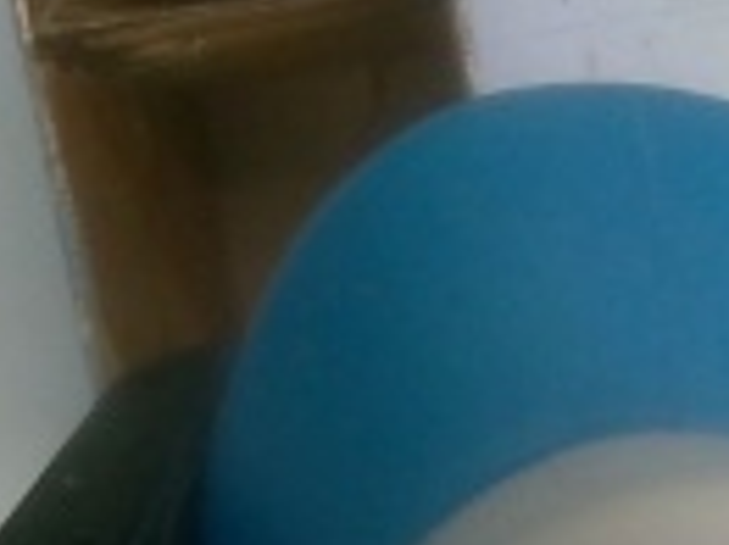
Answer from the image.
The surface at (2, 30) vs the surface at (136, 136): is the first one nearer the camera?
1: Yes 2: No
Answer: 2
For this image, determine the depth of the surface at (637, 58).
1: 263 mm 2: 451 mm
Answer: 2
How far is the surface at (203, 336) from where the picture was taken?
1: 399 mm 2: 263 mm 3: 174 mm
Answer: 1
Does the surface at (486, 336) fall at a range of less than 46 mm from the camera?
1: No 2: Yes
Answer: 1
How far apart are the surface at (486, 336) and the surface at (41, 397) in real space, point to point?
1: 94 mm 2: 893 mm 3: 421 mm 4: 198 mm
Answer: 3
